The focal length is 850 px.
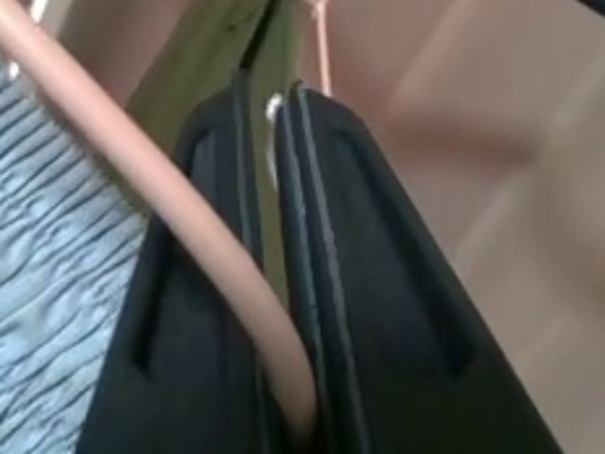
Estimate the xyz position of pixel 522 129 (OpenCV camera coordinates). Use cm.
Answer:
(12.7, -5.8, 50.5)

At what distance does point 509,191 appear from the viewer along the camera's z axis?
1.737ft

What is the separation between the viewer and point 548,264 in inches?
21.50

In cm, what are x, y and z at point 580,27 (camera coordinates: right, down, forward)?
(14.9, -10.8, 46.6)

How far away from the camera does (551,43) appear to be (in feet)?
1.552

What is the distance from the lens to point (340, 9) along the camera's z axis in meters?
0.499

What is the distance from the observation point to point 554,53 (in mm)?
476

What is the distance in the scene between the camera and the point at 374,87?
20.27 inches

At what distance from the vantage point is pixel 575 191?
1.703 feet

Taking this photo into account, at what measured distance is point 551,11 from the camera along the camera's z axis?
1.523 feet

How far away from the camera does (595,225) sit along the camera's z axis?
52.5 centimetres
